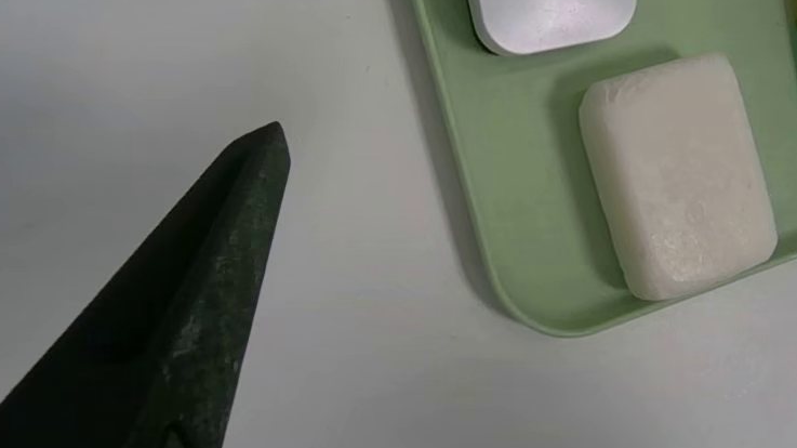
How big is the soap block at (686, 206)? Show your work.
True size ≈ 8.5 cm
Edges: (648, 69), (709, 286)
Size in pixels = √((709 - 648)² + (286 - 69)²) = 225 px
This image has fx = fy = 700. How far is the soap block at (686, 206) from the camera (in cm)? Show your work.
Distance from the camera = focal length · true size / size in pixels = 700 · 8.5 / 225 = 26.4 cm
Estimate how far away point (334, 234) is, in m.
0.256
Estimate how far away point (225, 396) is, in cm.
9.1
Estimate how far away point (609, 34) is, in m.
0.256
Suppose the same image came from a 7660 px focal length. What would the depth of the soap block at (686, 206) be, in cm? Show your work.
Distance from the camera = focal length · true size / size in pixels = 7660 · 8.5 / 225 = 289.4 cm
